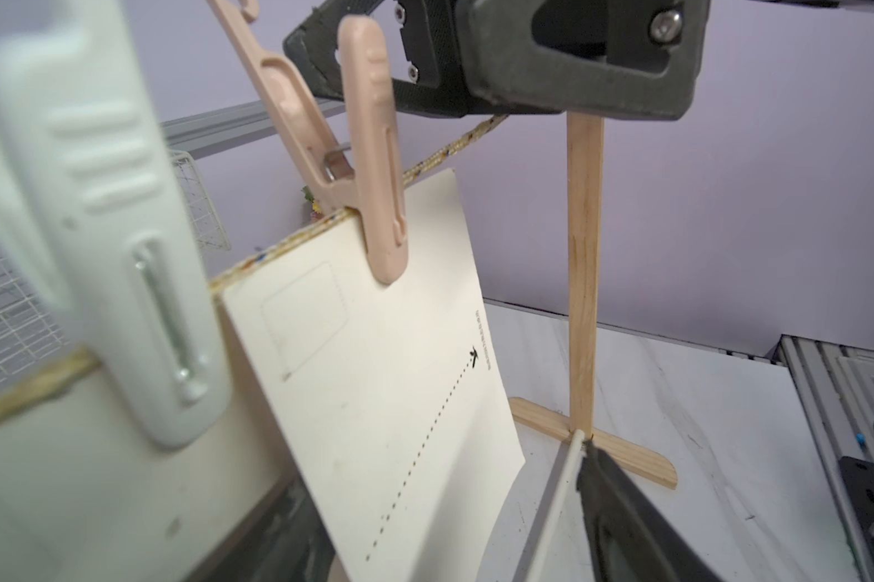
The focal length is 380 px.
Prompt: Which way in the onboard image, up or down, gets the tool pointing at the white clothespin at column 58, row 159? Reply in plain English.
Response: Going by the hand-eye camera, the hand must shift toward the white clothespin at column 58, row 159 up.

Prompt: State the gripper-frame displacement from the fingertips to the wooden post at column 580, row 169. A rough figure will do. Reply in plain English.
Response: Seen from the gripper's frame, the fingertips reach the wooden post at column 580, row 169 by moving 10 cm to the right, 1 cm up and 25 cm forward.

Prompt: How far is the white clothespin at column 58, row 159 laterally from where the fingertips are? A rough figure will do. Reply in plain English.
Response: The off-center distance of the white clothespin at column 58, row 159 from the gripper centerline is 5 cm to the left.

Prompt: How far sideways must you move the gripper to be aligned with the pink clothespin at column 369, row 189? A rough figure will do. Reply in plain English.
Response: The left/right displacement of the pink clothespin at column 369, row 189 relative to the tool tip is 2 cm to the left.

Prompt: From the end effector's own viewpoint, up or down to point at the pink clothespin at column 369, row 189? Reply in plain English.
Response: In image space, the end effector points at the pink clothespin at column 369, row 189 after moving up.

